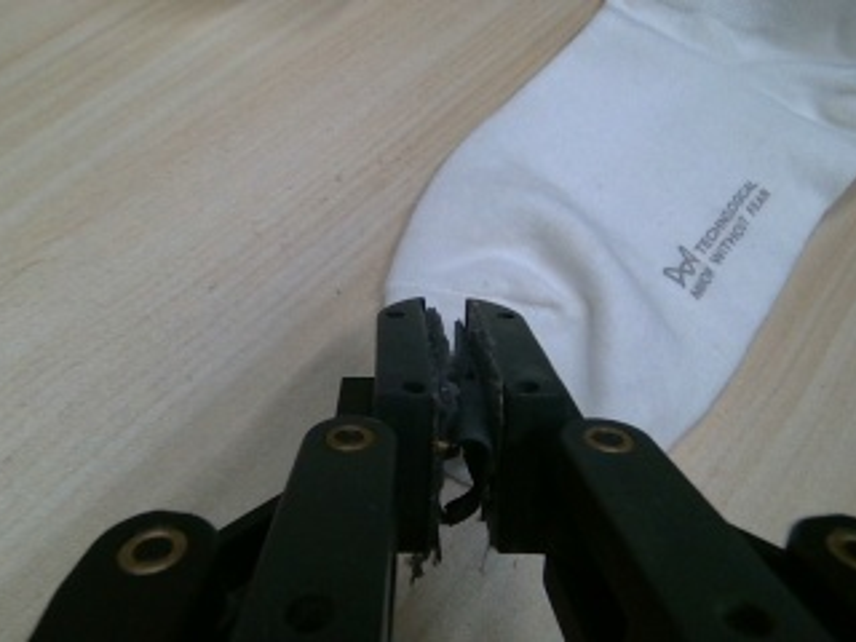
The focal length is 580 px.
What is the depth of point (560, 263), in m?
0.13
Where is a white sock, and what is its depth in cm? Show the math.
Position in the image: (621, 207)
Endpoints: (536, 80), (786, 277)
Apparent span = √((786 - 536)² + (277 - 80)²) = 318 px
Actual span ≈ 8.0 cm
Depth = focal length · actual span / apparent span = 580 · 8.0 / 318 = 14.6 cm
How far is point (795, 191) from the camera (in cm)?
15.3
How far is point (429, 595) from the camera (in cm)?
10.2
